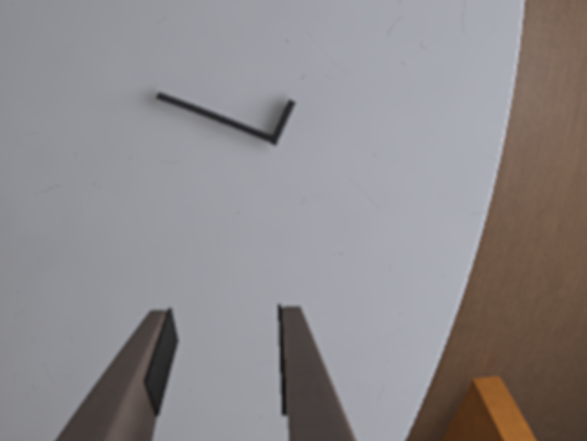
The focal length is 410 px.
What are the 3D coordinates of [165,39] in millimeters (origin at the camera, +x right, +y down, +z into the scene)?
(-64, -94, 190)

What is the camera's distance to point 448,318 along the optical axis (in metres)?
0.272

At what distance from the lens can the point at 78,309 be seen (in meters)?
0.250

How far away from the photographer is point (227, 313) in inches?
10.13

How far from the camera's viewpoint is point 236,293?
252 mm

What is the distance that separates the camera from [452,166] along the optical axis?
0.227 meters

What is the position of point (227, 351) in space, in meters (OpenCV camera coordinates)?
(-0.045, 0.089, 0.270)

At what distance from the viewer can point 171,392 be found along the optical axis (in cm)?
28.5

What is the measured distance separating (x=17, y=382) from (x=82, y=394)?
65mm

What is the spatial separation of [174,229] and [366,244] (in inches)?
4.48

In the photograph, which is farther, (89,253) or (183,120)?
(89,253)

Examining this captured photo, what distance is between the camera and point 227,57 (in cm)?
19.7

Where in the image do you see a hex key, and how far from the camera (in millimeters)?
[230, 122], 206 millimeters

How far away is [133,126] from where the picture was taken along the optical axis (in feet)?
0.677

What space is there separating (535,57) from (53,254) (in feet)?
4.343

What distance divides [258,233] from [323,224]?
38 millimetres
